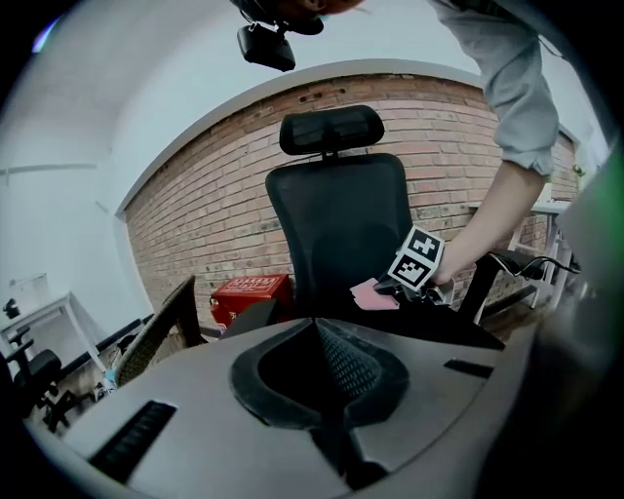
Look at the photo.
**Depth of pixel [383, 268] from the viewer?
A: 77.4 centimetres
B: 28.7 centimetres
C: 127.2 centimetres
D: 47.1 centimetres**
D

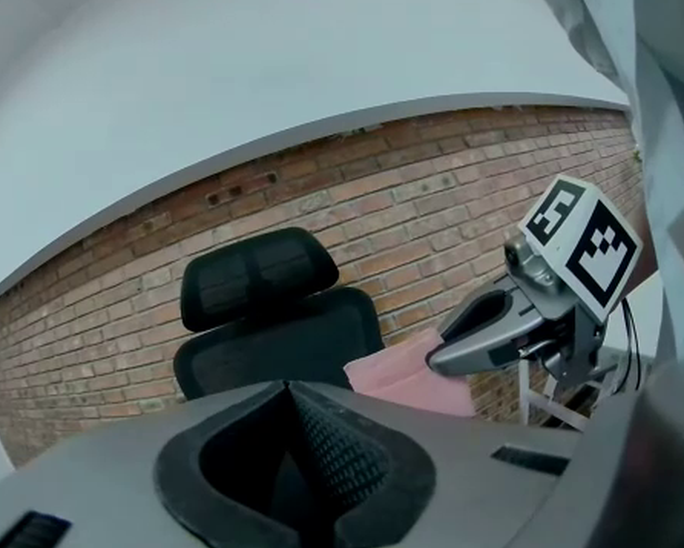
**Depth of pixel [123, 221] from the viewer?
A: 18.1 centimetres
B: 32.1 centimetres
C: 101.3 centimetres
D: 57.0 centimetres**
D

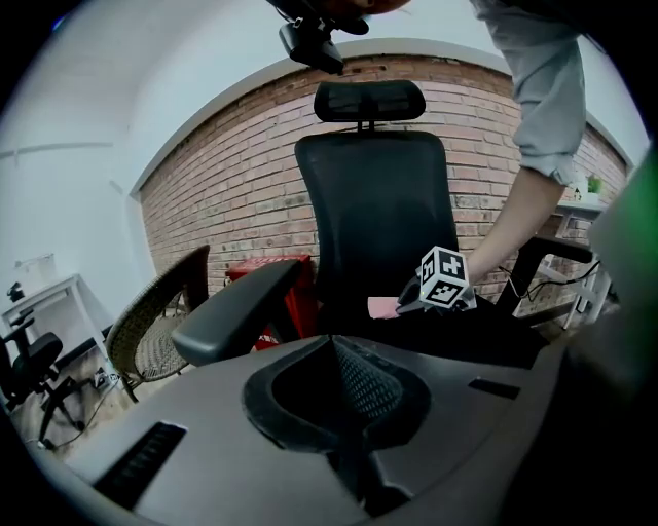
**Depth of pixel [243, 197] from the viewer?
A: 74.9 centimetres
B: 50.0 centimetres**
A

